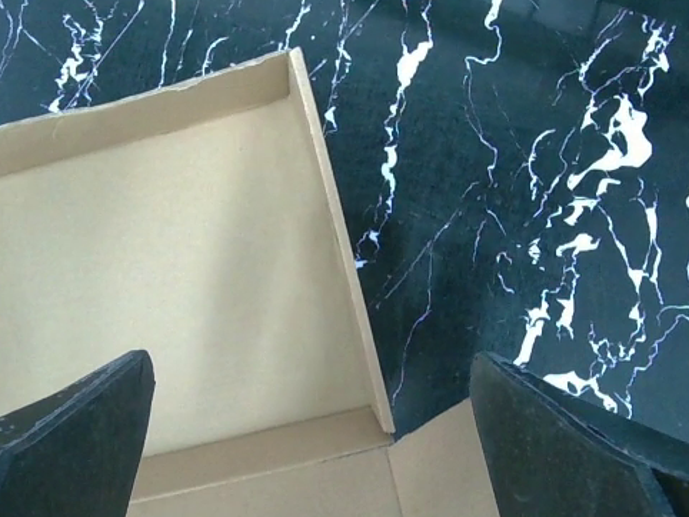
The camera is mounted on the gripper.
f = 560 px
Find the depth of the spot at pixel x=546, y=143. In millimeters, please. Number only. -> 316
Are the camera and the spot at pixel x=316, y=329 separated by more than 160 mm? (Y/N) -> Y
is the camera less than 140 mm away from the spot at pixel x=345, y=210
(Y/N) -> N
